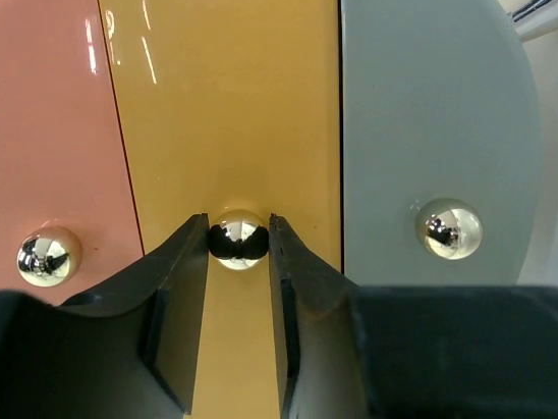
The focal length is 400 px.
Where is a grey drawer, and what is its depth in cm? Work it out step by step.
Location: (434, 103)
Endpoints: (343, 108), (538, 105)
Apparent size = √((538 - 343)² + (108 - 105)²) = 195 px
Physical size ≈ 7.0 cm
Distance = focal length × physical size / apparent size = 400 × 7.0 / 195 = 14.4 cm
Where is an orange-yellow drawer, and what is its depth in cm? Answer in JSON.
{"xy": [220, 72], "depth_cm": 13.8}
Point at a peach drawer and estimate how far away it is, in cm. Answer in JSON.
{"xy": [26, 134], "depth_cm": 14.5}
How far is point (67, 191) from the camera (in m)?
0.151
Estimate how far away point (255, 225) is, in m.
0.145
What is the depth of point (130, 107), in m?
0.142
